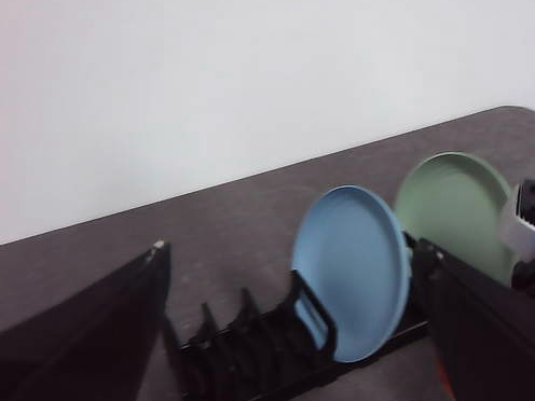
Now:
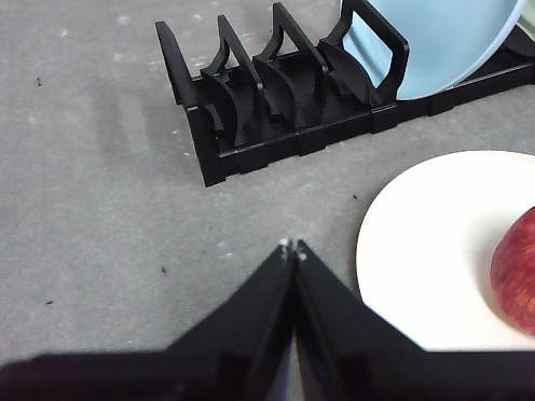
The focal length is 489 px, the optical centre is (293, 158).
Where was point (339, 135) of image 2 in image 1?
[293, 392]
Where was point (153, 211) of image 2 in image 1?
out of view
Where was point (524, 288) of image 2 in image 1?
out of view
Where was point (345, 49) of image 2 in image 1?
[297, 313]
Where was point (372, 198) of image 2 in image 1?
out of view
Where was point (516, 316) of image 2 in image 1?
out of view
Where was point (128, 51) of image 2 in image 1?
hidden
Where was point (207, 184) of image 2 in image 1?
out of view
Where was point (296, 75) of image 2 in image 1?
[260, 339]
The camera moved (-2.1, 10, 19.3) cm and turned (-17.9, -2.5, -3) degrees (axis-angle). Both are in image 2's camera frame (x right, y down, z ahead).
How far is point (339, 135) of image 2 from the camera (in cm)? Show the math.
Same point in image 1: (293, 392)
Lens distortion: small
With the camera's turn undone = (293, 392) rotated by (17.9, 2.5, 3) degrees = (306, 224)
Disparity in y = 224 - 135 = 89 px
Pixels from centre = 224 - 158 = 66 px
Depth = (focal length * move down - pixels from centre * move ahead) / disparity = (489 * 10 - 66 * 19.3) / 89 = (4890 - 1273.8) / 89 = 3616.2 / 89 = 40.6 cm
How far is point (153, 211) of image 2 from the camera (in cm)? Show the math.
Same point in image 1: out of view, so can't triangulate
Depth: about 36.6 cm
